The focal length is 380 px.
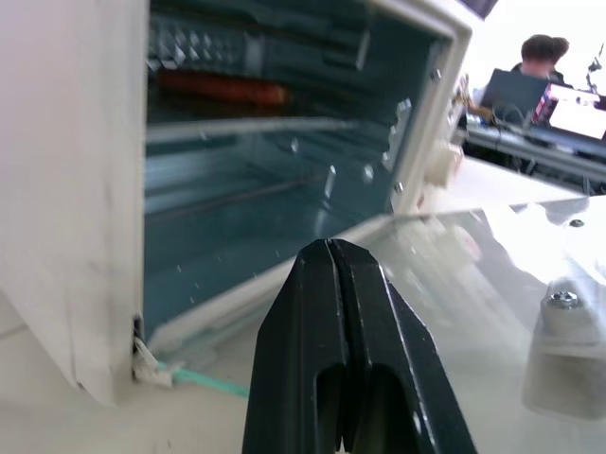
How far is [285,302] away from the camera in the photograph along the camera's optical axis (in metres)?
0.071

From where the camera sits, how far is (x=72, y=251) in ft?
0.452

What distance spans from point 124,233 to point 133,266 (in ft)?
0.049

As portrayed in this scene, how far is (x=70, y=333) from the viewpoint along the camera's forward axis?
0.519 feet

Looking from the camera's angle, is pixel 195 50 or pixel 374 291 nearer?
pixel 374 291

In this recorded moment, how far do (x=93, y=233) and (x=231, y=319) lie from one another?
98mm

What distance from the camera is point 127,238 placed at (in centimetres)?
13.0

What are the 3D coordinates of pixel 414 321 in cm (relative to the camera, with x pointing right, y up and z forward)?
(2.1, -1.7, 6.9)

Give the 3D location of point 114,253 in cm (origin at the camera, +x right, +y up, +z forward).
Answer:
(-6.6, -0.9, 13.0)

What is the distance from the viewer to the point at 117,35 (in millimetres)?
103

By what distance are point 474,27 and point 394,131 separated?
102 millimetres

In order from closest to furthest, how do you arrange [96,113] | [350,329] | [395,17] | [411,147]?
[350,329]
[96,113]
[395,17]
[411,147]

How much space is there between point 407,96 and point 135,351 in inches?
11.51

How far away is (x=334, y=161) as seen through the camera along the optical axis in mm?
394

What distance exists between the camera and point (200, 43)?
1.183ft

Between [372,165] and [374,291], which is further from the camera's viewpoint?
[372,165]

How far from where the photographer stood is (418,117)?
0.329 metres
